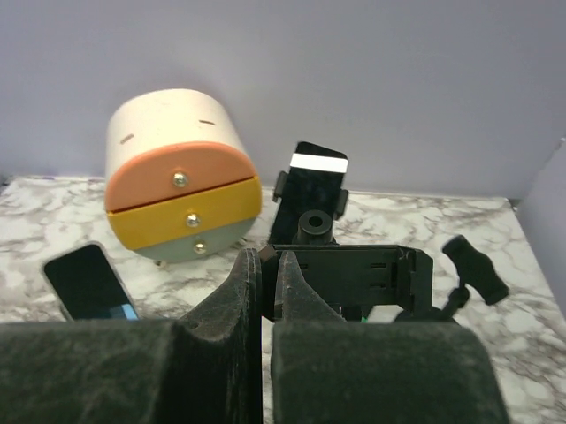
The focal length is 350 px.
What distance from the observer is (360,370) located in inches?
1.21

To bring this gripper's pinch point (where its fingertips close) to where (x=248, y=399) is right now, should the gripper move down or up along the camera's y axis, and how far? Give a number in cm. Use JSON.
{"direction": "down", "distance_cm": 1.6}

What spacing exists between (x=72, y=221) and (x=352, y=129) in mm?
589

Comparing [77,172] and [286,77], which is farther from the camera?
[77,172]

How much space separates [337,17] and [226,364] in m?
0.558

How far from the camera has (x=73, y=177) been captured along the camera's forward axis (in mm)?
794

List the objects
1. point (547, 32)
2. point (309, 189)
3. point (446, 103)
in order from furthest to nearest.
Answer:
point (446, 103), point (547, 32), point (309, 189)

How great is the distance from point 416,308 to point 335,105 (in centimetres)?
51.5

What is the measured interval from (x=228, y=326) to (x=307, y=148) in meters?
0.377

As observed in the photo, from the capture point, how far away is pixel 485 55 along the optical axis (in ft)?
1.724

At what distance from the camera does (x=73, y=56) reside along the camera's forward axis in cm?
58.3

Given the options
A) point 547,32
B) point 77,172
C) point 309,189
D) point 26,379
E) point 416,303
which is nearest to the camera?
point 26,379

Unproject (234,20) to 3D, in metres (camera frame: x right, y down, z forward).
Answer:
(-0.077, -0.293, 0.519)

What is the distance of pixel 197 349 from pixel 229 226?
545 mm

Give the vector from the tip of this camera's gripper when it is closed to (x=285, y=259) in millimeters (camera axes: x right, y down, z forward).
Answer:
(6, -3, -20)

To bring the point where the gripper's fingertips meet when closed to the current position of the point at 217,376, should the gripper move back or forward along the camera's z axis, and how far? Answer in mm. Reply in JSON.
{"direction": "back", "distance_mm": 100}

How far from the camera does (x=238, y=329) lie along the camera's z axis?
69mm

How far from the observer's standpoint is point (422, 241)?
658 mm

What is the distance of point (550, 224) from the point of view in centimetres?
64.6

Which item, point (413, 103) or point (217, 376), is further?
point (413, 103)

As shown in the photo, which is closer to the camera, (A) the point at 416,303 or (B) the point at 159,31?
(A) the point at 416,303

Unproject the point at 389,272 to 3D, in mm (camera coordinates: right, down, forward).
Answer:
(49, 27, 162)

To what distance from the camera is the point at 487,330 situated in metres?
0.540

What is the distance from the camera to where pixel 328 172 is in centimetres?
42.7

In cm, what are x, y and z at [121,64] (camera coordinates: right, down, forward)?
(-28.1, -25.6, 58.7)

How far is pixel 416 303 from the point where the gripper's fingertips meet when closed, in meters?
0.068

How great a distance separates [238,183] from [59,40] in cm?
38.8
